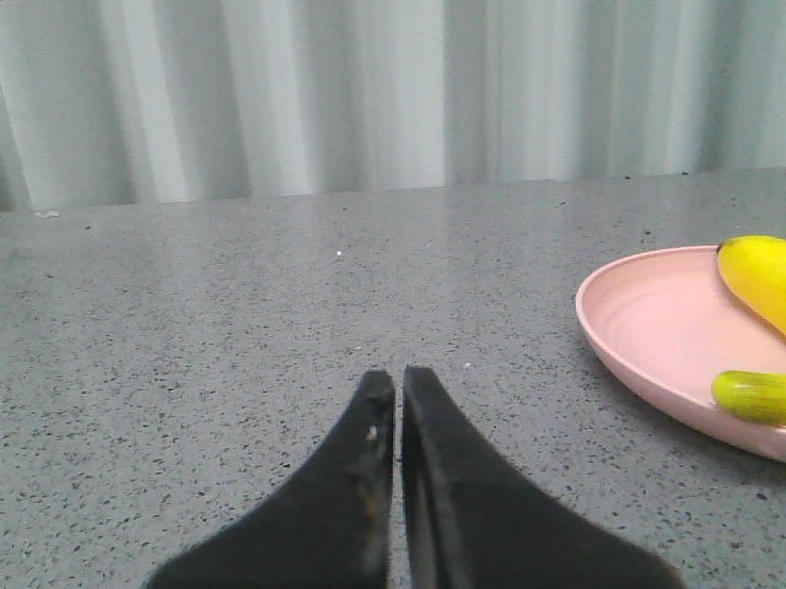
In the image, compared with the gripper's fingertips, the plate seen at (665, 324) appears higher.
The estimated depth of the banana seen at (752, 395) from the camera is 0.21 meters.
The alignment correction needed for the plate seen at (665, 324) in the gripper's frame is 0.16 meters to the right and 0.08 meters down.
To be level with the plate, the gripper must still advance 0.21 meters.
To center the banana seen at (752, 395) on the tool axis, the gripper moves 0.12 meters to the right and 0.04 meters down.
